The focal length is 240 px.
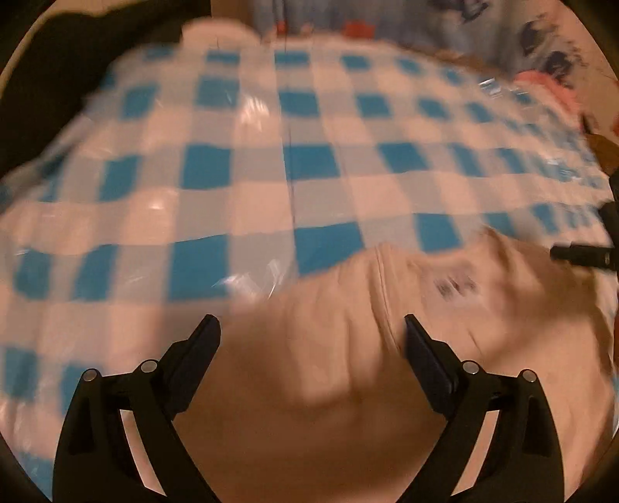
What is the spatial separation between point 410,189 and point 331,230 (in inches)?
3.94

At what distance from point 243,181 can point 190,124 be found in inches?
4.00

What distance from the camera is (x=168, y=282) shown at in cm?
16.2

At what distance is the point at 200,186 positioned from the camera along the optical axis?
0.204 meters

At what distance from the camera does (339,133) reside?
258 millimetres

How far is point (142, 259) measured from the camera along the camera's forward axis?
16.4cm

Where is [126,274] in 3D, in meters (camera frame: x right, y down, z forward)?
(-0.148, 0.017, 0.155)

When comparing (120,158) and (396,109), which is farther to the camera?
(396,109)

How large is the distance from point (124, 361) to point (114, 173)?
0.190m

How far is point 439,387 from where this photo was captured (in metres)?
0.072

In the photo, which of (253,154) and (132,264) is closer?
(132,264)

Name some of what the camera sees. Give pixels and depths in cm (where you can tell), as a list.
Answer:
- pale peach garment [328, 368]
- blue-and-white checked cloth [232, 163]: 22.2 cm
- dark garment [58, 58]
- dark printed label [454, 288]

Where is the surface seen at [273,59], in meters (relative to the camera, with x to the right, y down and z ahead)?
(-0.052, -0.302, 0.280)

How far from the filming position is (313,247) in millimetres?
188

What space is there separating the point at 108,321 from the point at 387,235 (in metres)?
0.241

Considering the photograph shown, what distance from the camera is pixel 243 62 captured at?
0.261 metres

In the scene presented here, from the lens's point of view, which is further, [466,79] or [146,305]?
[466,79]

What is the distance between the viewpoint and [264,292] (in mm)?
167
